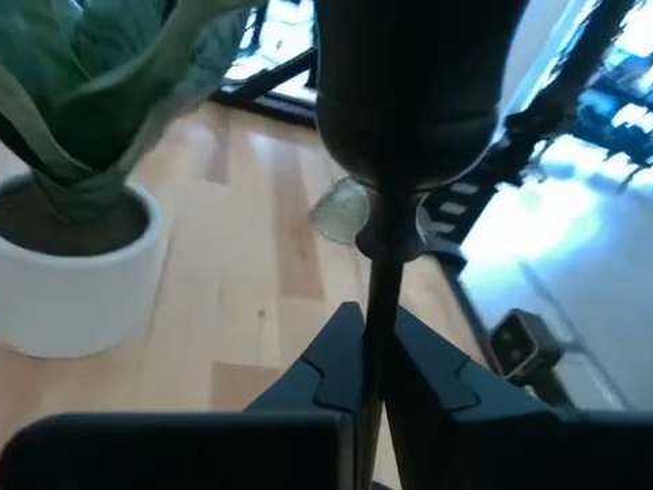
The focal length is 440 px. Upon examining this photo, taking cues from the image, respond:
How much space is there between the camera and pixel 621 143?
3.694 m

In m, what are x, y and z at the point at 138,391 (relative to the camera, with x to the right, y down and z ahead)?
(-0.113, 0.087, 0.263)

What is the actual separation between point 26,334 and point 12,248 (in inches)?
2.19

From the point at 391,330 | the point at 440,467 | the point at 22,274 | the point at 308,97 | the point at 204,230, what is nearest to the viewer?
the point at 440,467

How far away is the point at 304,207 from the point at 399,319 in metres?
0.417

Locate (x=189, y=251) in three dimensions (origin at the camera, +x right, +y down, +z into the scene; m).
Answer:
(-0.116, 0.005, 0.377)

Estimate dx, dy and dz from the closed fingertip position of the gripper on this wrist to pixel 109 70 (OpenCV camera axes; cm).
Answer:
(-10.3, -9.4, 7.7)

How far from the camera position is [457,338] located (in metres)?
0.419

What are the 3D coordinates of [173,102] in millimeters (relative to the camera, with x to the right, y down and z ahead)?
(-69, -64, 198)

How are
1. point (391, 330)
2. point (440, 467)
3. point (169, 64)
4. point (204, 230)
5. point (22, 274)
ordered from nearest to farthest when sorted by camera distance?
point (440, 467) < point (391, 330) < point (169, 64) < point (22, 274) < point (204, 230)

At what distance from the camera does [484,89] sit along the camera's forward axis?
7.1 cm

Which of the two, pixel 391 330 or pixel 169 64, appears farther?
pixel 169 64

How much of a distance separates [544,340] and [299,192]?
1.006ft

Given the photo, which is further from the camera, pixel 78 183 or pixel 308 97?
pixel 308 97

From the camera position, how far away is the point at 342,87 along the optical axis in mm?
72

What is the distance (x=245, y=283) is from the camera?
0.371m

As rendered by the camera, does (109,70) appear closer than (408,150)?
No

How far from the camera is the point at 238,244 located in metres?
0.408

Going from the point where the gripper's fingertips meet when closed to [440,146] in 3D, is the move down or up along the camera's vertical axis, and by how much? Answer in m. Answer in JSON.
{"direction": "up", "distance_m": 0.036}

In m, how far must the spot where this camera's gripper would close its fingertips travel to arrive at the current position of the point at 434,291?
0.374

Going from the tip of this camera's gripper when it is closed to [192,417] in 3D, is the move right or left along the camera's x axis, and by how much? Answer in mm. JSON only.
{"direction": "left", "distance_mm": 22}

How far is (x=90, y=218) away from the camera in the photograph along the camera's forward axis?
25.0 cm

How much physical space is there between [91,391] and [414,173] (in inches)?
9.88

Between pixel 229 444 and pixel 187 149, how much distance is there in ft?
1.700

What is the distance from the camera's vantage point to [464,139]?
0.074 metres

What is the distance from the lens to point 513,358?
14.94 inches

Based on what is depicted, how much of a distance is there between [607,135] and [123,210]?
14.210 ft
